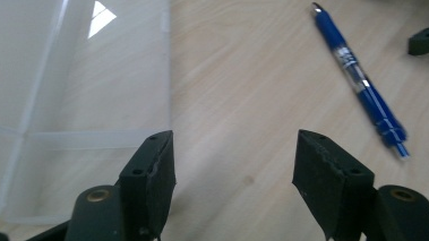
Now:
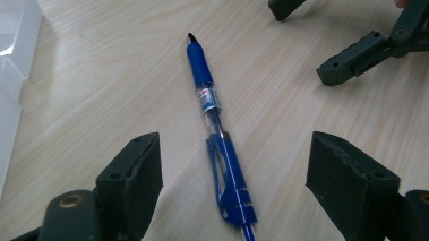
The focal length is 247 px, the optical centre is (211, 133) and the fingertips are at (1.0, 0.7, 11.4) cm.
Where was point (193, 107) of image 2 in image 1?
[300, 69]
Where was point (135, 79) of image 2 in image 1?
[250, 41]
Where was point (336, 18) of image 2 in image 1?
out of view
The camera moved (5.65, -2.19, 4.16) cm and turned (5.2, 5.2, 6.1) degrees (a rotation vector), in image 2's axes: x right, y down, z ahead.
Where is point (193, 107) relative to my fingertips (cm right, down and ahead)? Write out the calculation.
Match in image 1: (300, 69)
Lens distortion: small
Corrected for the turn = (300, 69) rotated by (-5.2, -5.2, -6.1) degrees = (268, 86)
Shift in x = 268 - 193 = 75 px
Pixels from centre = 268 - 211 = 57 px
Depth = (focal length * move right - pixels from centre * move ahead) / shift = (247 * 5.65 - 57 * 4.16) / 75 = (1395.55 - 237.12) / 75 = 1158.43 / 75 = 15.4 cm
Right of the camera = (x - centre x) * depth / focal length = (193 - 211) * 15.4 / 247 = -1.1 cm
Down from the camera = (y - centre y) * depth / focal length = (107 - 133) * 15.4 / 247 = -1.6 cm
Offset = (right, down, depth) - fingertips = (-1.1, -1.6, 15.4) - (1.0, 0.7, 11.4) = (-2.1, -2.3, 4.0) cm
If I closed now, would that point be between the fingertips? no
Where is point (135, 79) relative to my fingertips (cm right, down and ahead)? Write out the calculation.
Match in image 1: (250, 41)
Lens distortion: small
Corrected for the turn = (250, 41) rotated by (-5.2, -5.2, -6.1) degrees = (218, 64)
Shift in x = 218 - 135 = 83 px
Pixels from centre = 218 - 211 = 7 px
Depth = (focal length * move right - pixels from centre * move ahead) / shift = (247 * 5.65 - 7 * 4.16) / 83 = (1395.55 - 29.12) / 83 = 1366.43 / 83 = 16.5 cm
Right of the camera = (x - centre x) * depth / focal length = (135 - 211) * 16.5 / 247 = -5.1 cm
Down from the camera = (y - centre y) * depth / focal length = (79 - 133) * 16.5 / 247 = -3.6 cm
Offset = (right, down, depth) - fingertips = (-5.1, -3.6, 16.5) - (1.0, 0.7, 11.4) = (-6.1, -4.3, 5.1) cm
If I closed now, would that point be between the fingertips? no
